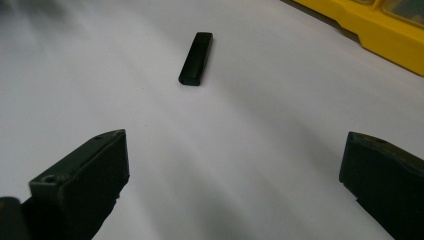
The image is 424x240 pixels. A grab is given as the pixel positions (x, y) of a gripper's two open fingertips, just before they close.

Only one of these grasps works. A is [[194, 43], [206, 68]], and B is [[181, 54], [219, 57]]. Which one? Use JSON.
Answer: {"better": "B", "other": "too_narrow"}

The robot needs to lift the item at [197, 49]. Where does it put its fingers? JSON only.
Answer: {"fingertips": [[178, 58], [220, 61]]}

